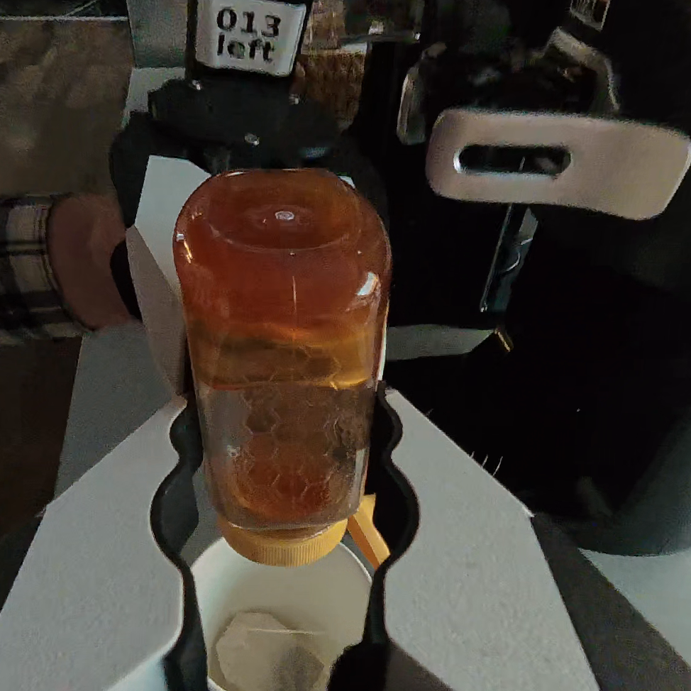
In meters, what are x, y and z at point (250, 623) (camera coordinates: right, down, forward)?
(-0.052, 0.154, 0.290)

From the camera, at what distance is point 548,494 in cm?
41.2

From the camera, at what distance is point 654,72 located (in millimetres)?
274

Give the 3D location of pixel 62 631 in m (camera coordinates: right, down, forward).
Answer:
(-0.036, 0.036, 0.063)

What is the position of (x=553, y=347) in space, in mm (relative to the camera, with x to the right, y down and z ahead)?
(154, 7, 459)

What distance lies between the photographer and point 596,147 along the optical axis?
28.2cm

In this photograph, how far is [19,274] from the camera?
0.31 meters

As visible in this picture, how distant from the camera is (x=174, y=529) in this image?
93mm

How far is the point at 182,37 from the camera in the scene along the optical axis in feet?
4.04

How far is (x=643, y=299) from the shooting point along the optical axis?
1.124 feet

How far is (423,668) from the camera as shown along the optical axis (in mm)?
64

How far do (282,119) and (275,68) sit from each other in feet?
0.09

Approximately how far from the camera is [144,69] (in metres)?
1.17
